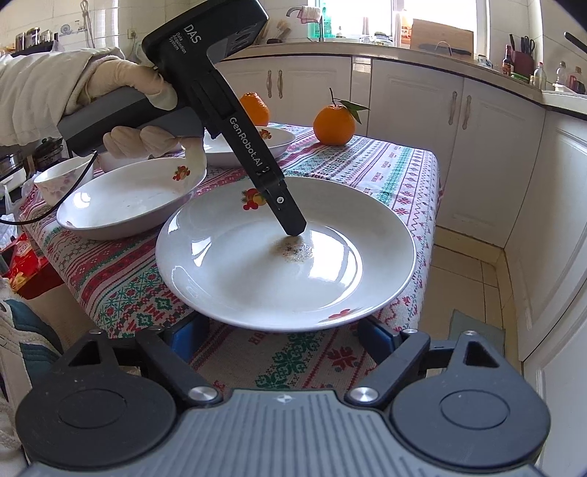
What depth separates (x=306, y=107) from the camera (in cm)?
113.9

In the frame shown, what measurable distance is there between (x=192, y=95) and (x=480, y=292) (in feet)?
3.85

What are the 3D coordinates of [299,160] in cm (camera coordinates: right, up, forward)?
(2.4, 14.2, 40.8)

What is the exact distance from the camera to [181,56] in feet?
0.44

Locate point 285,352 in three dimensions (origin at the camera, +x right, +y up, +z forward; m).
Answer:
(0.001, -0.056, 0.146)

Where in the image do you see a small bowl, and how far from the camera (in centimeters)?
[59,180], 26.7 centimeters

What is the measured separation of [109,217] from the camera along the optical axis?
262 mm

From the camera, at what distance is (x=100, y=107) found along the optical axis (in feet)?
0.53

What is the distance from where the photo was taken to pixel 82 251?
0.22 m

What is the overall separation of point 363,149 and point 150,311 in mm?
459

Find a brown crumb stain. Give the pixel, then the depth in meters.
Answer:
(294, 251), 0.191 meters

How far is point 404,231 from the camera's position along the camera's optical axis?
16.9cm

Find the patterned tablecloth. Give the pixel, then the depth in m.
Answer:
(396, 176), 0.370 m

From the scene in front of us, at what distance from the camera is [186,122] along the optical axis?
0.18 meters

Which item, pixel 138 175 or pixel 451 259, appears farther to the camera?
pixel 451 259

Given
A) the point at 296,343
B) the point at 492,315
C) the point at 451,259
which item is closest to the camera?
the point at 296,343

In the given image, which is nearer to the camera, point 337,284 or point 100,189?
point 337,284

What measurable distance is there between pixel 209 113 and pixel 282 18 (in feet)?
5.95

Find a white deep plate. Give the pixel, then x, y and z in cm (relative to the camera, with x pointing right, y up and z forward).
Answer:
(286, 279), at (0.2, -1.7, 16.8)

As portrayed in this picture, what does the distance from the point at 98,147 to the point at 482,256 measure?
1397 mm

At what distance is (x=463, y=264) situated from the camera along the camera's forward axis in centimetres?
104.3
